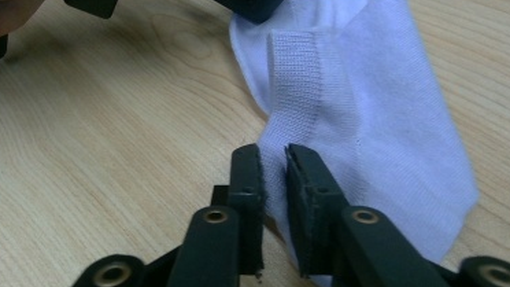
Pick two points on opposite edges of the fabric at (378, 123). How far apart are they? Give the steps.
True span ≈ 5.9 cm
Edge pixels: (260, 148), (446, 110)
Span in pixels = √((446 − 260)² + (148 − 110)²) = 190 px
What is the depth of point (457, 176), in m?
0.084
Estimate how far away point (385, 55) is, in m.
0.111
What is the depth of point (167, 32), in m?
0.151
